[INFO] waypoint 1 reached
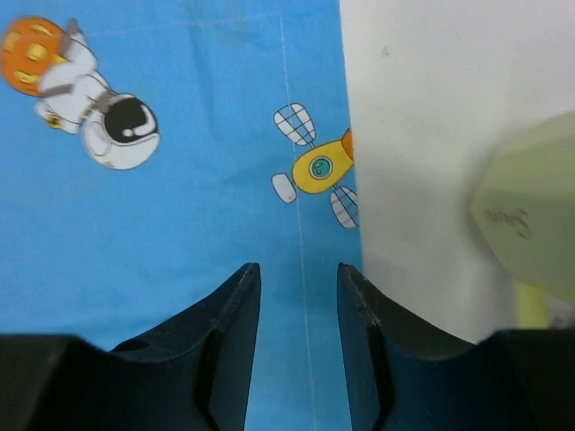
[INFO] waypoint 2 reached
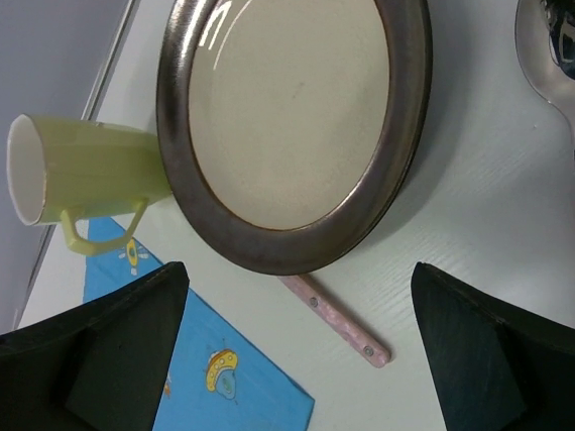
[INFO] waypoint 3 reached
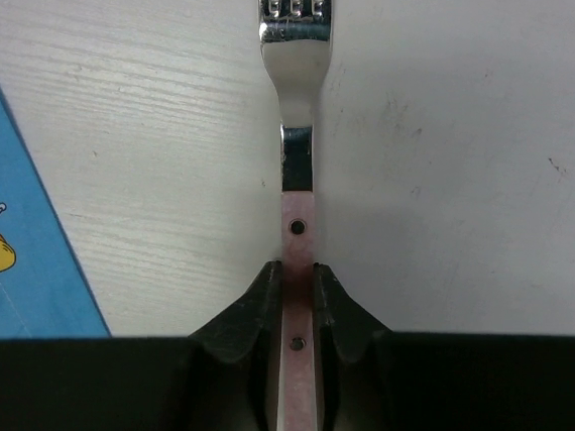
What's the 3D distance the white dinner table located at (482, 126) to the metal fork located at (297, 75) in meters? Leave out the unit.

0.071

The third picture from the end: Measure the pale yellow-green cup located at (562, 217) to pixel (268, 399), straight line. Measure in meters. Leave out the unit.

0.158

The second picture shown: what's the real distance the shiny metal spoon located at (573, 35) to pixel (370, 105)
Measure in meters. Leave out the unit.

0.101

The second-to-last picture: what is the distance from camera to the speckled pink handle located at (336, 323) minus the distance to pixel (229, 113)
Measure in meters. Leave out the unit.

-0.051

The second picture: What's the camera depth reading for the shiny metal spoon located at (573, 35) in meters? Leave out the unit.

0.154

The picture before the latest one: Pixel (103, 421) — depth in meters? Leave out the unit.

0.089

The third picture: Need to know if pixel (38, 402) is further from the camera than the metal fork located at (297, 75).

no

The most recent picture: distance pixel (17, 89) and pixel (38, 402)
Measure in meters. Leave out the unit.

0.138

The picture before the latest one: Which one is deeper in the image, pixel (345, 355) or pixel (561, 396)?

pixel (345, 355)

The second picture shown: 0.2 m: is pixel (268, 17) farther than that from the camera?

yes

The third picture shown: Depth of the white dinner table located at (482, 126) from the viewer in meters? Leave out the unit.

0.143

